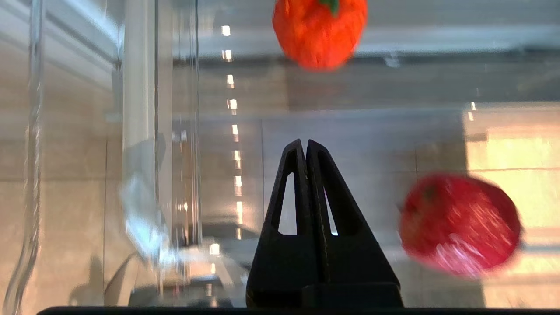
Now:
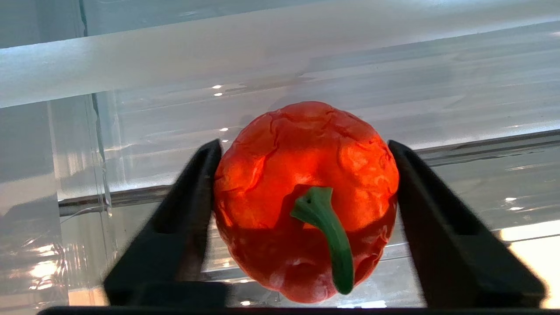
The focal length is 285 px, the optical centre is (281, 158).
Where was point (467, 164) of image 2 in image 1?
[412, 66]
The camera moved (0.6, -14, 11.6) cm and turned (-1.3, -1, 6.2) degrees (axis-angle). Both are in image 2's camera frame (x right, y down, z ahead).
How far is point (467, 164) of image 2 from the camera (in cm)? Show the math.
In image 1: (412, 66)
Lens distortion: small
Without the rotation = (412, 66) rotated by (1.3, 1, -6.2) degrees = (408, 44)
Shift in y = 44 - 164 = -120 px
Pixels from centre = 44 - 158 = -114 px
Depth = (focal length * move down - pixels from centre * move ahead) / shift = (285 * (-14) - (-114) * 11.6) / (-120) = (-3990 - (-1322.4)) / (-120) = -2667.6 / (-120) = 22.2 cm
